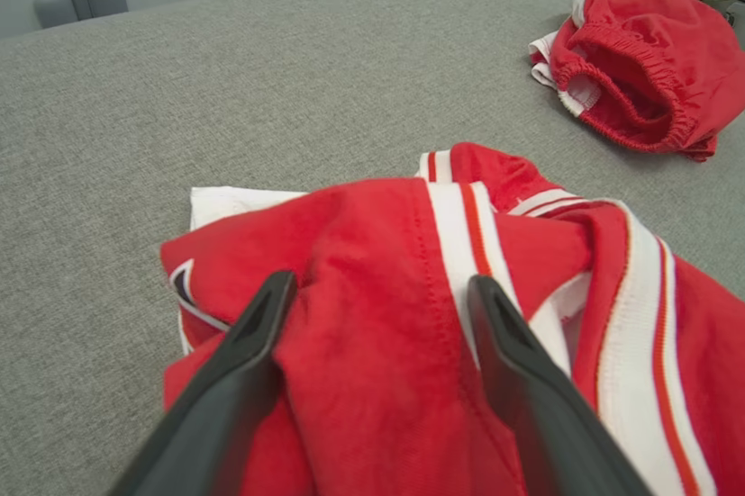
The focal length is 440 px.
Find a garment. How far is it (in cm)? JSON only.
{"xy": [647, 68], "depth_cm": 24.7}
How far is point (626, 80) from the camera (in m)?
0.263
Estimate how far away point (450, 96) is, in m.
0.266
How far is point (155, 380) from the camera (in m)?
0.147
